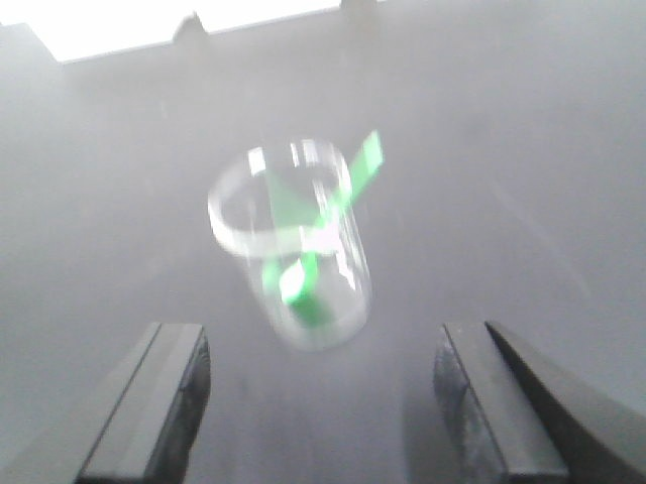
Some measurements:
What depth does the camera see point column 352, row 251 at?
25.1cm
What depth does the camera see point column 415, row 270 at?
20.6cm
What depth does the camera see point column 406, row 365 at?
18.3cm
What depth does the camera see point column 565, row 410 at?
7.6cm
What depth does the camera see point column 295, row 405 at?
17.6cm
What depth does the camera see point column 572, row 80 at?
27.3cm
